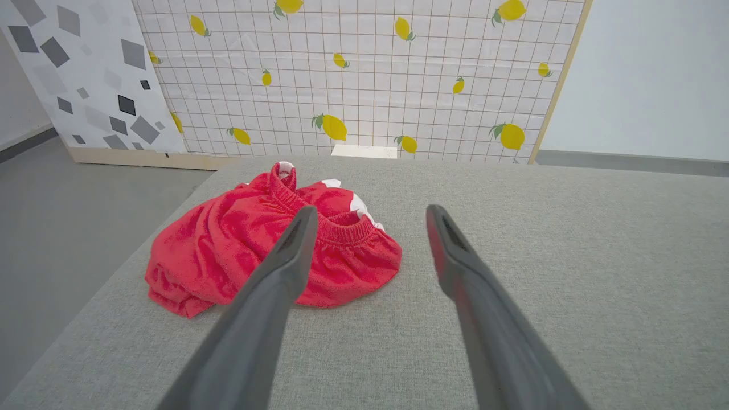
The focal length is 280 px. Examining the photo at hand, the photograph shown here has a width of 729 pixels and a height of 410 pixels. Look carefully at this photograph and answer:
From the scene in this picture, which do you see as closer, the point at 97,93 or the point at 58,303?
the point at 58,303

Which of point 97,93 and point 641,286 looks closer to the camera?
point 641,286

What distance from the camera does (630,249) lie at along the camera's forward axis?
27.3cm

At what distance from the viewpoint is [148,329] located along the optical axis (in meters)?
0.214

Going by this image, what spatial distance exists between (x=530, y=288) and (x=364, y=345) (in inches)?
5.91

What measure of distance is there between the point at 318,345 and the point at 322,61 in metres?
0.747

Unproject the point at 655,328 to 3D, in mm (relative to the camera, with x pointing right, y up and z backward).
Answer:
(230, -105, -206)

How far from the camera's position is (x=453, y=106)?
80.5cm

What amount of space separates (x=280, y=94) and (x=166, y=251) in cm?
70.9

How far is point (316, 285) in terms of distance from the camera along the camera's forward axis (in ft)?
0.704

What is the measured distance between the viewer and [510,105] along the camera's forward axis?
787 mm

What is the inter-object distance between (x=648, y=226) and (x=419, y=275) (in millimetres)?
284

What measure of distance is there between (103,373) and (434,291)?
25.2 centimetres

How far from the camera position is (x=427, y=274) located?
24.6 centimetres

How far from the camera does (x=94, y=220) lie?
2.696 ft

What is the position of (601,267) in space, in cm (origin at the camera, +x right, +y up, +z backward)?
(22.3, -6.8, -25.3)

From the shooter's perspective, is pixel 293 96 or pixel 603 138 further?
pixel 603 138

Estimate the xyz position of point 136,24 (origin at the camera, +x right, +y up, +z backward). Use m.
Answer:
(-0.620, 0.468, -0.742)

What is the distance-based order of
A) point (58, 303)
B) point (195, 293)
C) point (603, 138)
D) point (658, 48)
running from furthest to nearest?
point (603, 138), point (658, 48), point (58, 303), point (195, 293)

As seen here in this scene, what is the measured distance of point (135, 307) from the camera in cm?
23.1

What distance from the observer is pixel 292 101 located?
84.2 centimetres

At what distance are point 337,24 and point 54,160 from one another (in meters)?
1.289

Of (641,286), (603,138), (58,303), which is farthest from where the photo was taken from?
(603,138)
